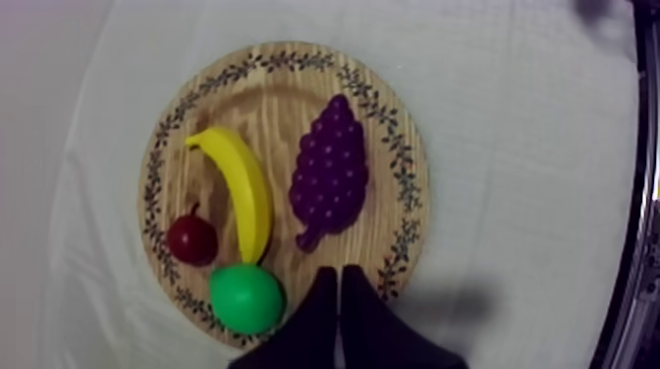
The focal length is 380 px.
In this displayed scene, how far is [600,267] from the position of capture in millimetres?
297

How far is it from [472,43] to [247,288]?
1.063 ft

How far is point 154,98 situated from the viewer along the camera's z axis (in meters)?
0.448

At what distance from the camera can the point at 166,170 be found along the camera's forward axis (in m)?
0.428

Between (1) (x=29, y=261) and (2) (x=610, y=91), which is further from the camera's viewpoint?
(1) (x=29, y=261)

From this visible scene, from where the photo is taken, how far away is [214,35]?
43.2 centimetres

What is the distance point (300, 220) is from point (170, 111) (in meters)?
0.229

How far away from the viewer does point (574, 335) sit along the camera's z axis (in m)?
0.298

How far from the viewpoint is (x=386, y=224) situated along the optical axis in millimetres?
356

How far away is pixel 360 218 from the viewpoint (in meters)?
0.363

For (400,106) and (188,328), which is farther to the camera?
(188,328)

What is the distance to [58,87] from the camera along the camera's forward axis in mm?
428

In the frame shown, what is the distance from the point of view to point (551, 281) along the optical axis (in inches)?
12.26

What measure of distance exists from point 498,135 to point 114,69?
0.513 metres

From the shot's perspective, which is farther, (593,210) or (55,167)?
(55,167)

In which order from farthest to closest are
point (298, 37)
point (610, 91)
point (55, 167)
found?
1. point (55, 167)
2. point (298, 37)
3. point (610, 91)

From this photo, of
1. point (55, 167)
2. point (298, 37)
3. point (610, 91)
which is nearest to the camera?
point (610, 91)

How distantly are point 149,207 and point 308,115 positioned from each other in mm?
226

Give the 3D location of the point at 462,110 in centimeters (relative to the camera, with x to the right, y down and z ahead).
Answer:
(12.8, -7.5, 34.8)

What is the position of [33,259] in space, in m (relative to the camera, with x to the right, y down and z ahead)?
(-0.447, 0.108, 0.438)

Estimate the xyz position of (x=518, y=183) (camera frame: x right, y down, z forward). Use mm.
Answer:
(178, -5, 328)

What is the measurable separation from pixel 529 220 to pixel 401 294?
14.2 centimetres

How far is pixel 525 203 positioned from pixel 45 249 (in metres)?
0.642
